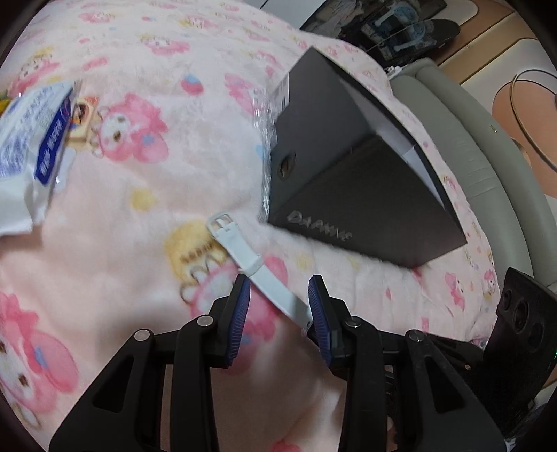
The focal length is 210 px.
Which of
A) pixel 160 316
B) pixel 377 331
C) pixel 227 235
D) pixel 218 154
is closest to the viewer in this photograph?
pixel 377 331

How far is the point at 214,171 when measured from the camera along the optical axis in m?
0.157

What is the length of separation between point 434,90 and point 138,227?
59.49 inches

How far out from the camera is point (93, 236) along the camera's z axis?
0.289 feet

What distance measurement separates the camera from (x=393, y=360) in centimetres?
6.2

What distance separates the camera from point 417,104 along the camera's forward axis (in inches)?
34.15

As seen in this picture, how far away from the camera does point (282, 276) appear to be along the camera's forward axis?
155 mm

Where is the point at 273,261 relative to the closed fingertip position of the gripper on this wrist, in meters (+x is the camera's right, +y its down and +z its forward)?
(-0.002, -0.009, 0.025)

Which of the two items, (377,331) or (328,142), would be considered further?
(328,142)

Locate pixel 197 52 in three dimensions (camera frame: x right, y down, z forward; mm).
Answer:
(-116, -255, 218)

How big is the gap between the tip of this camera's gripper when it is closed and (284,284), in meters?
0.024

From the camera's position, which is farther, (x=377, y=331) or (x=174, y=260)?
(x=174, y=260)

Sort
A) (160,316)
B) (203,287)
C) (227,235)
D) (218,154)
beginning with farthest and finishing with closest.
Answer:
(218,154), (227,235), (203,287), (160,316)

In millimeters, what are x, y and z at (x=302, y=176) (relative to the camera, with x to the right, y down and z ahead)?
(18, -35, 146)

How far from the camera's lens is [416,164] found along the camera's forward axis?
355 mm

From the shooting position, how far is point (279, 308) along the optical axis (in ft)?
0.446

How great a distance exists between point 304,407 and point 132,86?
0.313 meters

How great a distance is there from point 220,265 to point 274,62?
0.420 meters

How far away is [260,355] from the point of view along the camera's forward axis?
0.394ft

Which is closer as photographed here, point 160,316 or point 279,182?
point 160,316

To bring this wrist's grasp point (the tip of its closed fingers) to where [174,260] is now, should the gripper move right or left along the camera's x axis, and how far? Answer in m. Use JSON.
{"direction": "left", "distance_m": 0.060}

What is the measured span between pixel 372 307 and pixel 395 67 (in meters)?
1.560

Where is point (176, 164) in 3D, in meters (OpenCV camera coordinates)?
(-0.074, -0.046, 0.140)

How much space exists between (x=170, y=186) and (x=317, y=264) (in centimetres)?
13.3

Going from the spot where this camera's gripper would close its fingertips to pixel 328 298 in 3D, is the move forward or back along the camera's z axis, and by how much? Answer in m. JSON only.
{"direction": "back", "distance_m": 0.032}

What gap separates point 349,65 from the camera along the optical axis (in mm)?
767

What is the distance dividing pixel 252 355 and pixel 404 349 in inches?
3.63
